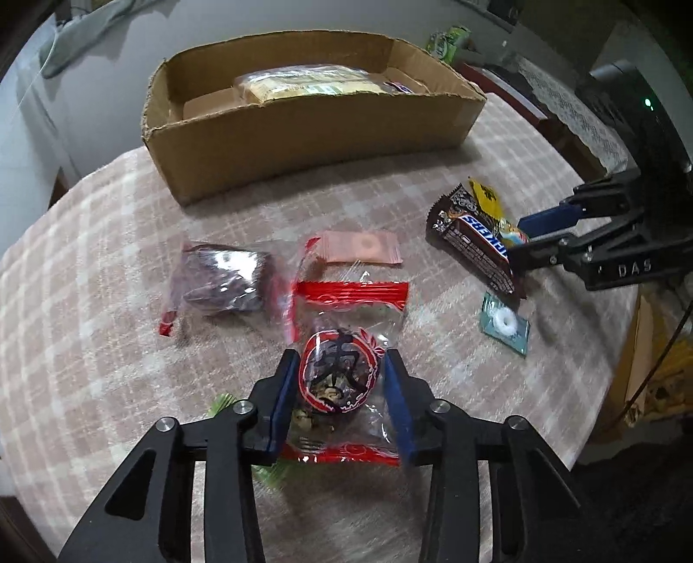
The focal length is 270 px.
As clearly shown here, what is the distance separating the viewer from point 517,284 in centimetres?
14.9

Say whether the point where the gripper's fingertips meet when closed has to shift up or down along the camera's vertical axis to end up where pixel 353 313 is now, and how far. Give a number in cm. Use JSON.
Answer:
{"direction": "up", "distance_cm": 2.3}

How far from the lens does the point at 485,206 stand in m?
0.174

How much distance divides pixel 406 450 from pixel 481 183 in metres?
0.223

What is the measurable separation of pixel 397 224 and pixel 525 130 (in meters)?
0.348

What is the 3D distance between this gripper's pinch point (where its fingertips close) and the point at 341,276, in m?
0.044

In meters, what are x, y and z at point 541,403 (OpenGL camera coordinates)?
(0.134, -0.078, -0.129)

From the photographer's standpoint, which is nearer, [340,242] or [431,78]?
[340,242]

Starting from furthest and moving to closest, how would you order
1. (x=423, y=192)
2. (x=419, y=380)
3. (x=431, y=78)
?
(x=431, y=78)
(x=423, y=192)
(x=419, y=380)

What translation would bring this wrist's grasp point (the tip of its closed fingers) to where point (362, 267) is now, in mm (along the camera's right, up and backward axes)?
(12, 46, -19)

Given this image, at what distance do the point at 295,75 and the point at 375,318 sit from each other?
7.94 inches

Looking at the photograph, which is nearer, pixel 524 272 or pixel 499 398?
pixel 499 398

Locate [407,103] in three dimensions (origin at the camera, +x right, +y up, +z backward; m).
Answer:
(0.043, 0.120, -0.139)

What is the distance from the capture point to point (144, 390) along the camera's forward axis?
0.105 meters

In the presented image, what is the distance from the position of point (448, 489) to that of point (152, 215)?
207 mm

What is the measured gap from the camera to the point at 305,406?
0.321 feet

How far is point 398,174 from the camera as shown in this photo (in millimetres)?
187

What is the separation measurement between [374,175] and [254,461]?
0.185 m

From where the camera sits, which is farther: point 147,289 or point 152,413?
point 147,289

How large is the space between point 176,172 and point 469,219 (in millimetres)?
181

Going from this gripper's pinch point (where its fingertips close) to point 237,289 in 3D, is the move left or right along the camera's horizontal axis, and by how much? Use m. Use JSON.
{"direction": "left", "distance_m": 0.048}

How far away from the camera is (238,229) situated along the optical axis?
14.9 cm

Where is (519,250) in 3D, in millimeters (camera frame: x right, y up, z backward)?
(116, 24, -146)

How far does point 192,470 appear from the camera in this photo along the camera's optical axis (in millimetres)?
61

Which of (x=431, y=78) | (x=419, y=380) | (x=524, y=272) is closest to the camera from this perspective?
(x=419, y=380)

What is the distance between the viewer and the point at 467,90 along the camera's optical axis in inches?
6.83

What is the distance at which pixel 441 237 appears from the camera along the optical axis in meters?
0.165
